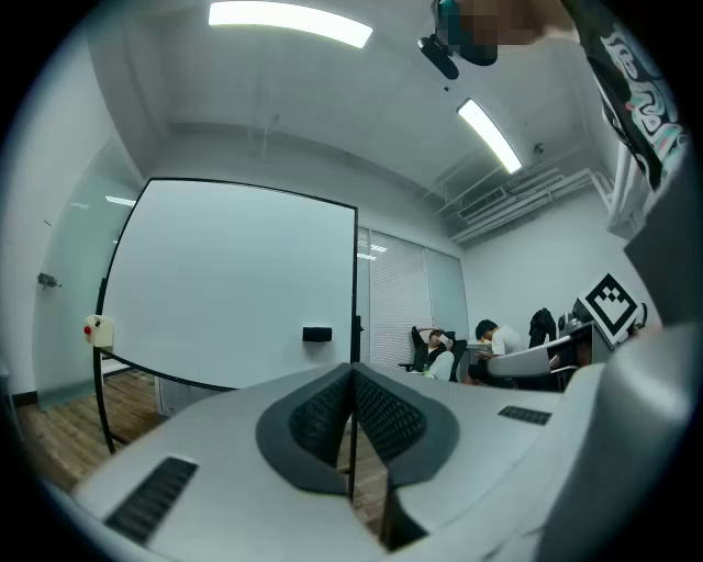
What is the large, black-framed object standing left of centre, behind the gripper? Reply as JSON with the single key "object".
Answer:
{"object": "whiteboard"}
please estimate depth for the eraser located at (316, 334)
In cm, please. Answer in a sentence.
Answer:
Along the camera's viewing axis, the eraser located at (316, 334) is 58.0 centimeters out.
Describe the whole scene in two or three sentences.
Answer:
A wide-angle view shows an office-like room with white walls, bright ceiling lights and a large blank whiteboard on a black-framed stand. Two people are seated in the background on the right, near a desk. A grey gripper with dark textured jaws fills the foreground.
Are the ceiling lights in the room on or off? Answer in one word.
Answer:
On
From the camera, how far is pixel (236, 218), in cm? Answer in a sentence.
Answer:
The depth of pixel (236, 218) is 59.5 centimeters.
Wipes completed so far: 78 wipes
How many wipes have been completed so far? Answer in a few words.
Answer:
78 wipes
